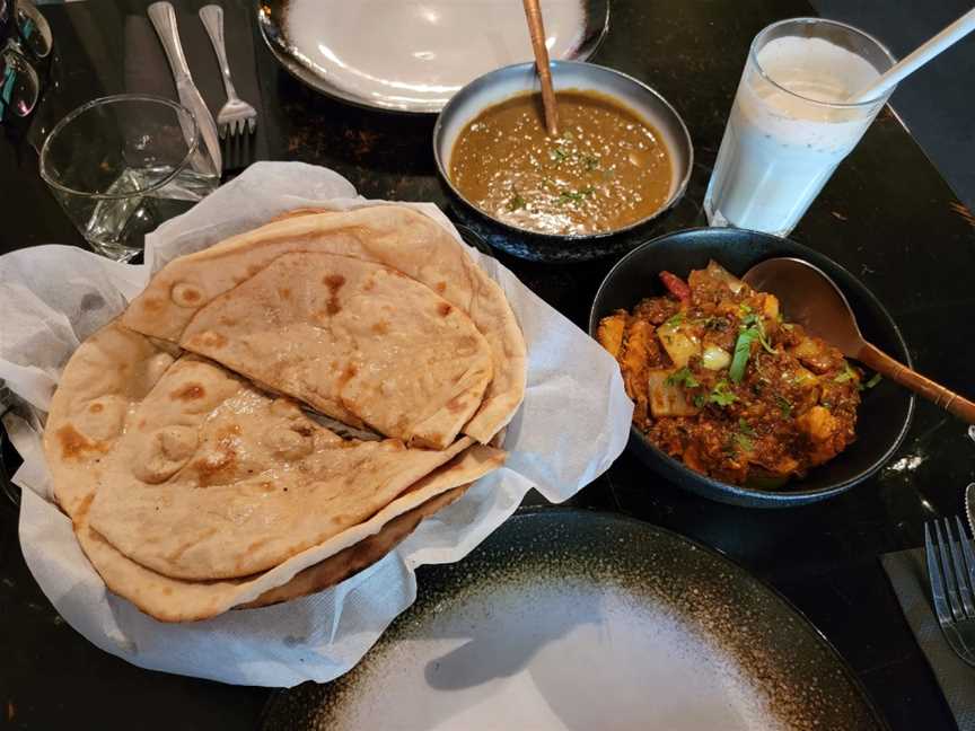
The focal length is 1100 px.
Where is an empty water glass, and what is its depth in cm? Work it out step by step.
Position in the image: (126, 168)
Opposite edges: (54, 195), (199, 143)
Apparent size = √((199 − 54)² + (195 − 143)²) = 154 px
Physical size ≈ 8.8 cm
Depth = focal length × physical size / apparent size = 1100 × 8.8 / 154 = 62.9 cm
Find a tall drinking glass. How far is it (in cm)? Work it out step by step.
Position in the image: (792, 122)
Opposite edges: (734, 226), (846, 25)
Apparent size = √((846 − 734)² + (226 − 25)²) = 230 px
Physical size ≈ 12.9 cm
Depth = focal length × physical size / apparent size = 1100 × 12.9 / 230 = 61.7 cm
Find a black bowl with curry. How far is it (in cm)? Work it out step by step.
Position in the image: (745, 373)
Opposite edges: (609, 272), (876, 470)
Apparent size = √((876 − 609)² + (470 − 272)²) = 332 px
Physical size ≈ 17.0 cm
Depth = focal length × physical size / apparent size = 1100 × 17.0 / 332 = 56.3 cm
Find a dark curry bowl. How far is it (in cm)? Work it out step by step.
Position in the image: (738, 260)
Opposite edges: (643, 244), (878, 467)
Apparent size = √((878 − 643)² + (467 − 244)²) = 324 px
Physical size ≈ 17.0 cm
Depth = focal length × physical size / apparent size = 1100 × 17.0 / 324 = 57.7 cm
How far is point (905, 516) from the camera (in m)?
0.570
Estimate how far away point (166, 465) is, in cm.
49.8
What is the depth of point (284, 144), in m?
0.692
